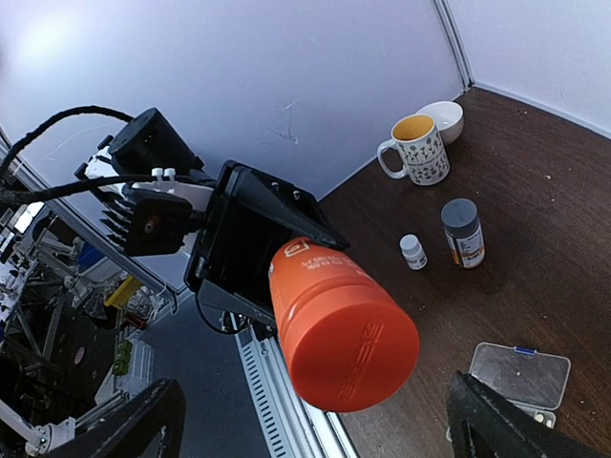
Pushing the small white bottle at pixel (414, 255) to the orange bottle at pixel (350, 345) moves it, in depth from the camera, closer
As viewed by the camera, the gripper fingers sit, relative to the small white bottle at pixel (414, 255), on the left.
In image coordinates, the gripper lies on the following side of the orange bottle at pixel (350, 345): left.
